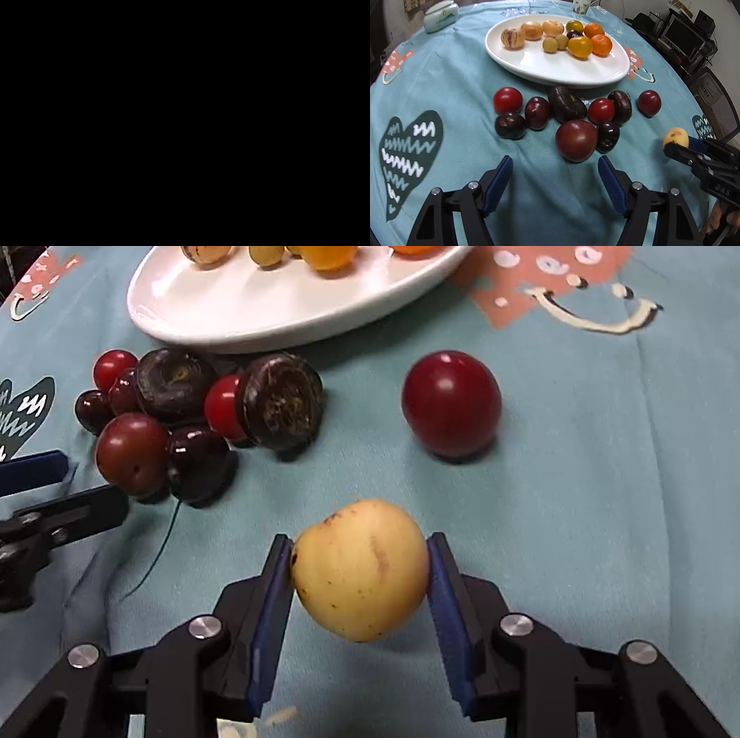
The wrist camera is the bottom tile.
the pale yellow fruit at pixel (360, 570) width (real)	0.036 m
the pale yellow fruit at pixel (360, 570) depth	0.097 m
